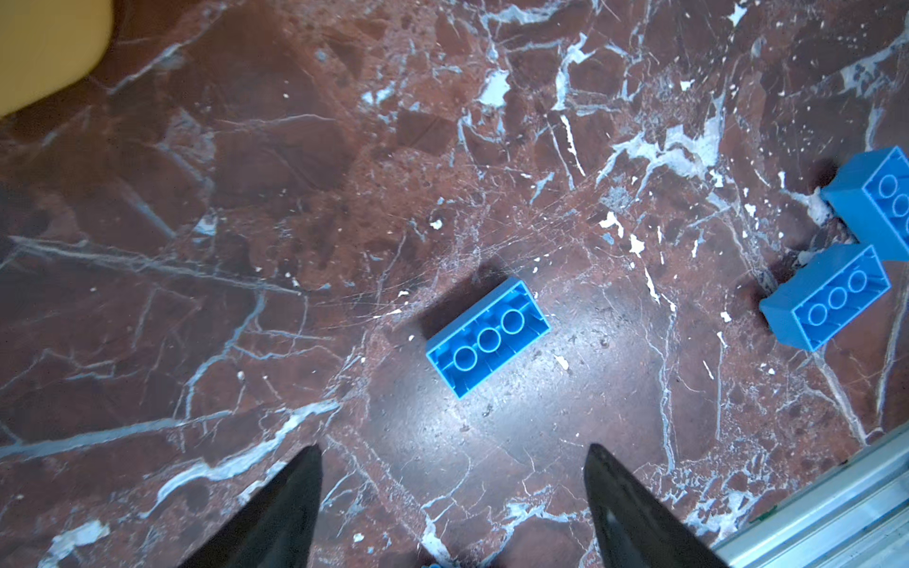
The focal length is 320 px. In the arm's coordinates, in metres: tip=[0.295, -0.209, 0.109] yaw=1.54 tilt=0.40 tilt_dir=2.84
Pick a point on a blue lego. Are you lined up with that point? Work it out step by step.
Blue lego: at (503, 322)
Going straight down, the gripper lands at: (433, 371)
Gap right in the image ~ 0.040 m
Gap up in the image ~ 0.022 m
Image right, in the arm's axes = (cos(yaw), sin(yaw)) = (cos(1.54), sin(1.54)) = (0.031, 1.000)
Image up, in the arm's axes = (-sin(yaw), cos(yaw)) = (-1.000, 0.031)
Move = gap right * image right + gap up * image up = 0.040 * (0.031, 1.000) + 0.022 * (-1.000, 0.031) = (-0.021, 0.041) m
New position = tip + move = (0.295, -0.209) + (-0.021, 0.041) = (0.274, -0.168) m
Length of the move = sqrt((-0.021)**2 + 0.041**2) = 0.046 m
Lined up (within 0.02 m)? 0.046 >= 0.02, so no
